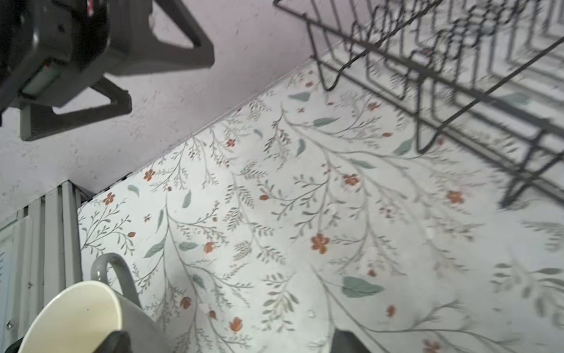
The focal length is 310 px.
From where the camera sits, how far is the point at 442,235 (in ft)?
0.948

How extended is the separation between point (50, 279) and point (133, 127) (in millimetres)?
227

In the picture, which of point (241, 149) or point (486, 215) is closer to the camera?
point (486, 215)

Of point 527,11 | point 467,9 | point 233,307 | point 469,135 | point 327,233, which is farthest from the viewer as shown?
point 467,9

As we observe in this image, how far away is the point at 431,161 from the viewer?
1.096 feet

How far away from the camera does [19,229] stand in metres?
0.388

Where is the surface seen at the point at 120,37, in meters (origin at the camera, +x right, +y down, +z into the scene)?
(-0.063, -0.051, 0.110)

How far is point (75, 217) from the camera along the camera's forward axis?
1.293 feet

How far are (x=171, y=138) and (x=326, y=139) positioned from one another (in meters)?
0.266

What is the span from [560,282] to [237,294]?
0.243 meters

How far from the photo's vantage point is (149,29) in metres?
0.123

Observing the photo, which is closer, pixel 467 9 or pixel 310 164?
pixel 310 164

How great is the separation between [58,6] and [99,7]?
0.052 ft

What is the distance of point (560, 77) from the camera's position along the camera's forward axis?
1.194ft

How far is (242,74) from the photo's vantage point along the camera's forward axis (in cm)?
50.1

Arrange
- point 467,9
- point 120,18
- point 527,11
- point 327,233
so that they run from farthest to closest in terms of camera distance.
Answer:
point 467,9
point 527,11
point 327,233
point 120,18

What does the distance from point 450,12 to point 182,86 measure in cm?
39.5

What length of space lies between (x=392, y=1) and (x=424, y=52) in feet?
0.692

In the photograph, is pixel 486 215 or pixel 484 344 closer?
pixel 484 344

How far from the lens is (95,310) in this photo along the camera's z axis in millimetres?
216

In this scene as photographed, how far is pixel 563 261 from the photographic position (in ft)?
0.863

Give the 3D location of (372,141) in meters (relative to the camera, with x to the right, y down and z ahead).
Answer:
(0.097, -0.037, 0.364)

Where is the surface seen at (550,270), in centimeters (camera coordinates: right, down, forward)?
(19.3, 6.4, 26.1)
